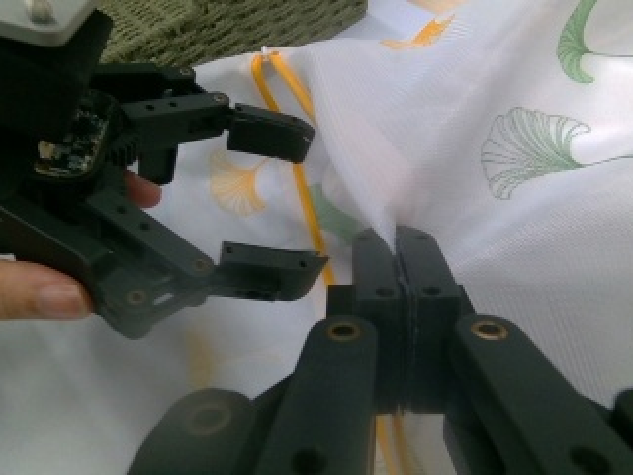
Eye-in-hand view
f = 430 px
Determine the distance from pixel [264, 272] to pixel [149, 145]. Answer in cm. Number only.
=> 7.6
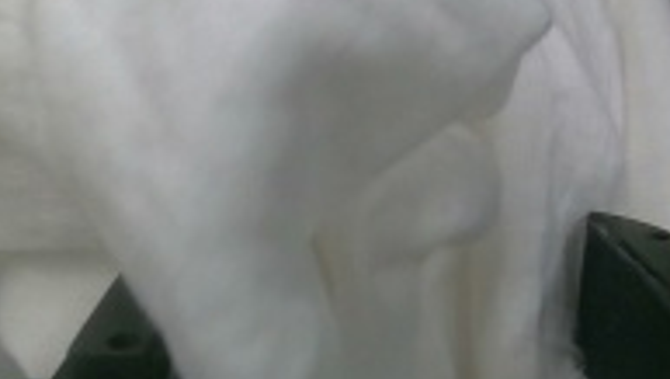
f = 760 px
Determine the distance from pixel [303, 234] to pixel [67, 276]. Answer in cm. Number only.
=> 4.3
